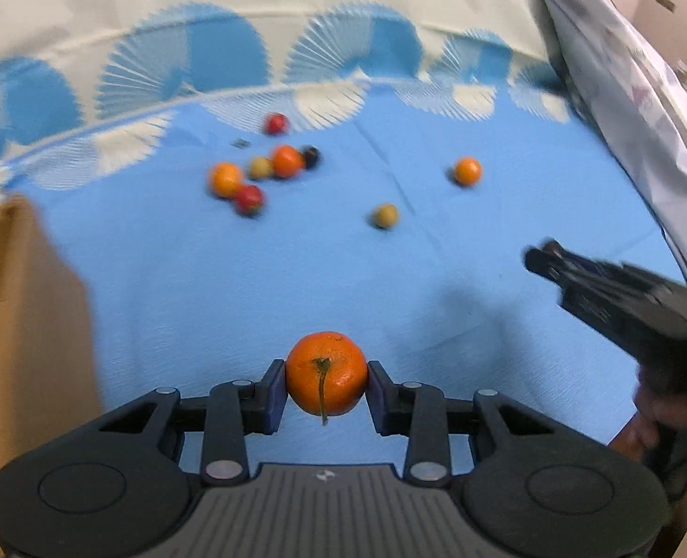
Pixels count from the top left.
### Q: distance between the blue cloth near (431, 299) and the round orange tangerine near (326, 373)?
Just about 0.215 m.

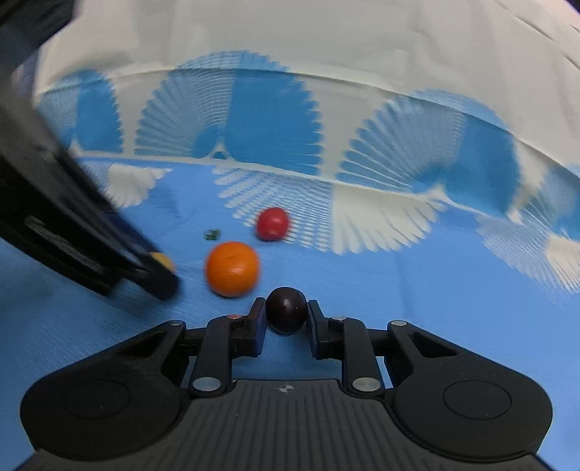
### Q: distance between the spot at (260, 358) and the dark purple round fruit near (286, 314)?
Just about 0.035 m.

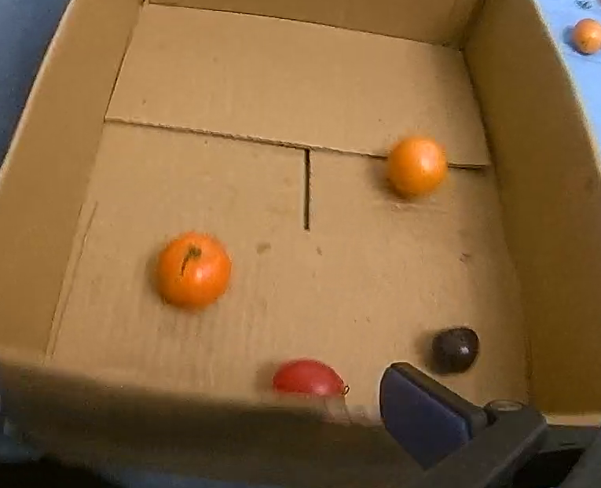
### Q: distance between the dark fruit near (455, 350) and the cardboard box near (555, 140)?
Just about 0.137 m.

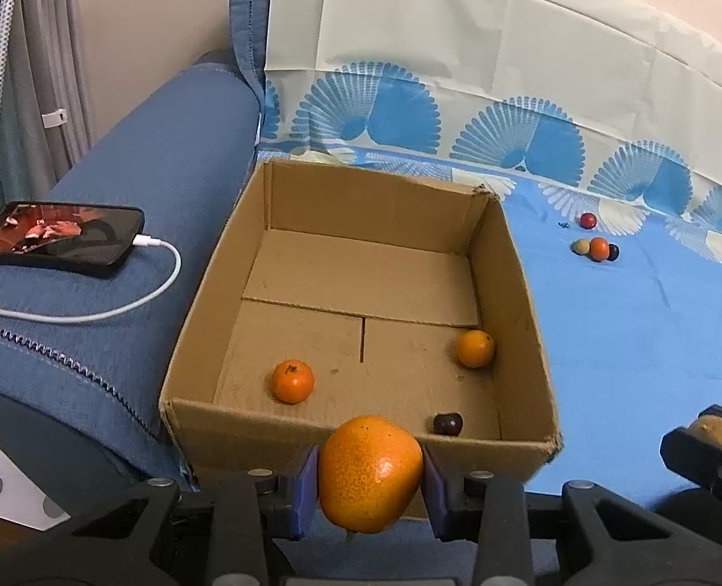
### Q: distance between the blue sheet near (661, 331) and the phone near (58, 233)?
Just about 0.762 m.

